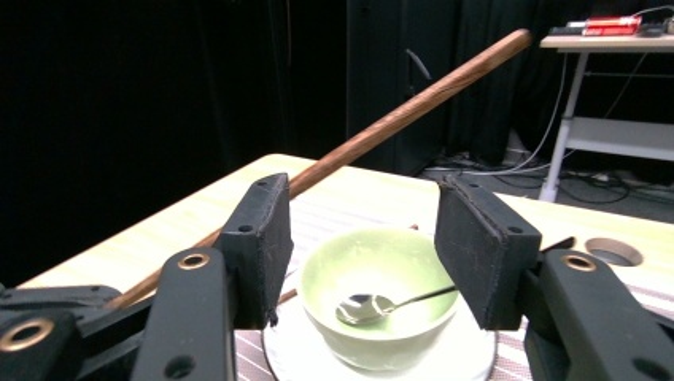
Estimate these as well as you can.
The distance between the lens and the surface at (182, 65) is 1.184m.
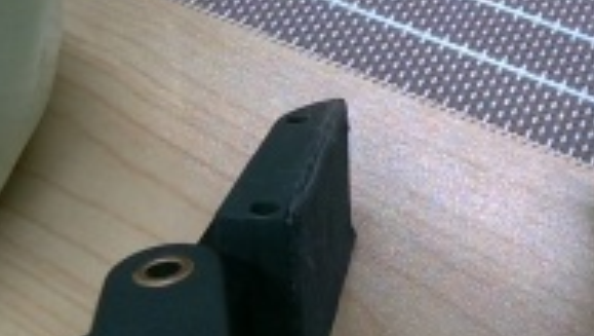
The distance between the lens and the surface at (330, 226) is 0.084m.
